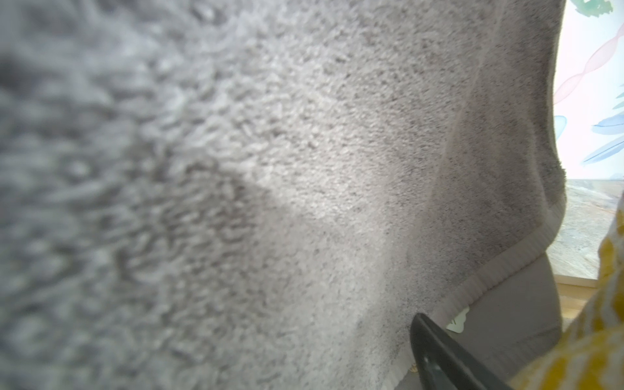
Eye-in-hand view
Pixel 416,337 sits 0.090 metres from the camera.
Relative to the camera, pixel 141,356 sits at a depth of 0.047 metres.
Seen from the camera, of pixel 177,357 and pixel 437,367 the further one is pixel 437,367.
